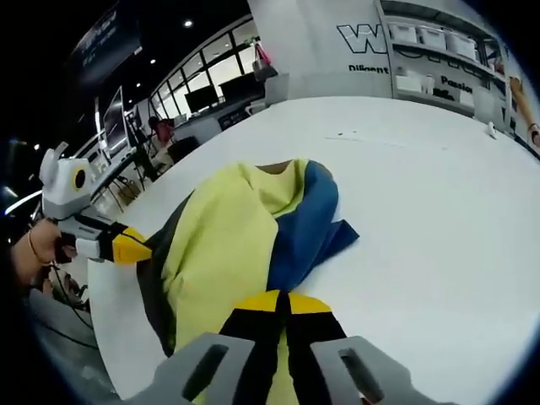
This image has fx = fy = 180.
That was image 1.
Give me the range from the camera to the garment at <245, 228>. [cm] 15.2 cm
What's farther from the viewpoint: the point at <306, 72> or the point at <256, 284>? the point at <306, 72>
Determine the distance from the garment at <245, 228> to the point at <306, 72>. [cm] 252.5 cm
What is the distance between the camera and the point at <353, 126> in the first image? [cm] 37.0 cm
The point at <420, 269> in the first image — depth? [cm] 11.2 cm
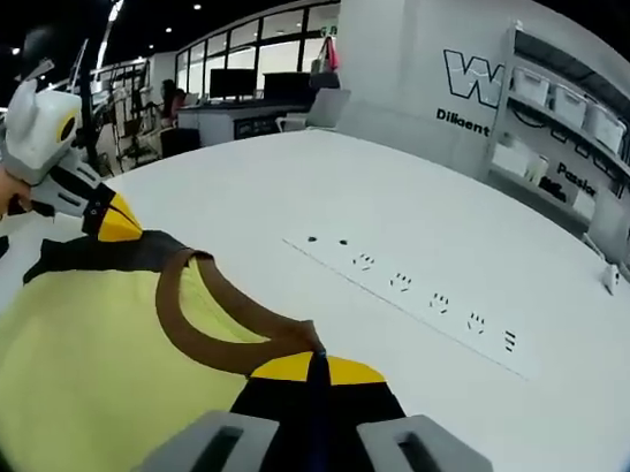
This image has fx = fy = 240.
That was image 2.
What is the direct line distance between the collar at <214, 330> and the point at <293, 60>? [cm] 385.9 cm
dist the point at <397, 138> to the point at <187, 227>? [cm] 79.9 cm
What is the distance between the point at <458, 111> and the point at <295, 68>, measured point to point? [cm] 239.8 cm
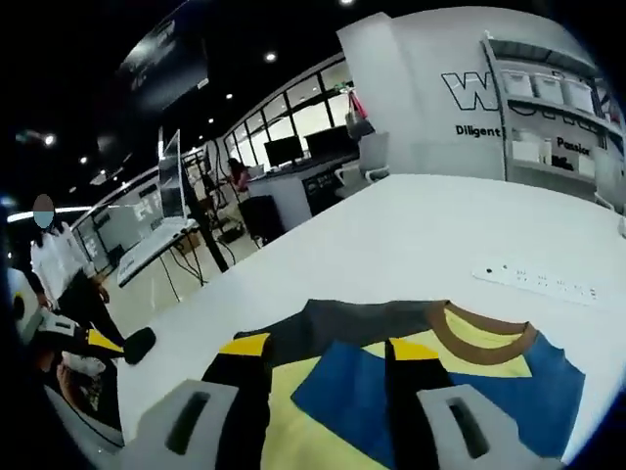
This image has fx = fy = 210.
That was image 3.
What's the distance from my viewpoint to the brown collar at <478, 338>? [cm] 16.1 cm
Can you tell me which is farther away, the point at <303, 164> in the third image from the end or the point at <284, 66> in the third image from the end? the point at <284, 66> in the third image from the end
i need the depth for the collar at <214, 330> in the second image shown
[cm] 14.2 cm
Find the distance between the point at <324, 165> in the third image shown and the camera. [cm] 208.6 cm
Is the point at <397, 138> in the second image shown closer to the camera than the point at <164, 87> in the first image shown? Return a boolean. true
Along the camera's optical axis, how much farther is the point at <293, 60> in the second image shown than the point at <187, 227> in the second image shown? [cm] 264.7 cm
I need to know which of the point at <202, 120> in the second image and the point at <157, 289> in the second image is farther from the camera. the point at <202, 120> in the second image
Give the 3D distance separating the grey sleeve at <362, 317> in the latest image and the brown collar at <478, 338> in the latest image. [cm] 14.4 cm
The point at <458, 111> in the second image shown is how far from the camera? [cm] 172.3 cm
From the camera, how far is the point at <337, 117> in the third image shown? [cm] 302.6 cm
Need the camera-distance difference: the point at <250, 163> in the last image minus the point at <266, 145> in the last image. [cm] 286.2 cm
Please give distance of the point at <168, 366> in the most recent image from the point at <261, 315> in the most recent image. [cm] 19.2 cm
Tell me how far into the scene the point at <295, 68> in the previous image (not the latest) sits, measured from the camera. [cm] 294.1 cm
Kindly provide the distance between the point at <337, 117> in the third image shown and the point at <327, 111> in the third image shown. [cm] 26.2 cm
